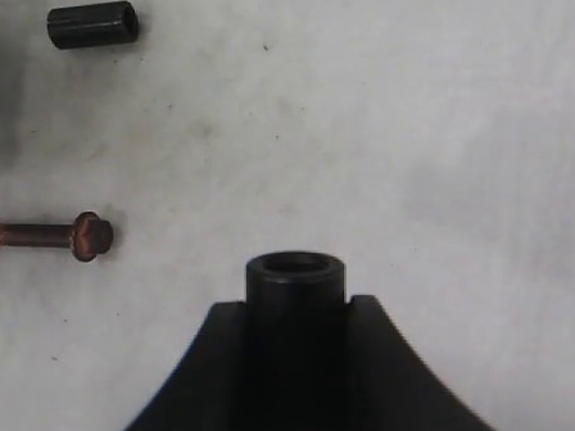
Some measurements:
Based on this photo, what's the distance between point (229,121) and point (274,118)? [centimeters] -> About 1.9cm.
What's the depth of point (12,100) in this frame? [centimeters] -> About 28.1cm.
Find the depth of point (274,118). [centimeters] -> About 26.0cm.
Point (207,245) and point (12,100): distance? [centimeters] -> About 11.2cm.
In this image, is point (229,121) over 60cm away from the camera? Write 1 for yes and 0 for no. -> 0
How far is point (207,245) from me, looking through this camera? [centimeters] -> About 26.5cm.
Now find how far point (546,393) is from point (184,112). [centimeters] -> About 18.0cm.
